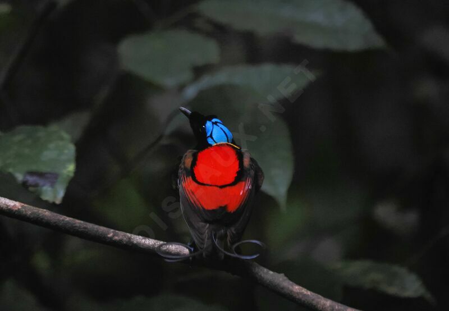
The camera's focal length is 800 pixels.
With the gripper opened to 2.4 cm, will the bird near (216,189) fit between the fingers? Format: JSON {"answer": false}
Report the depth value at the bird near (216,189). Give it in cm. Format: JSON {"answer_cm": 53.1}
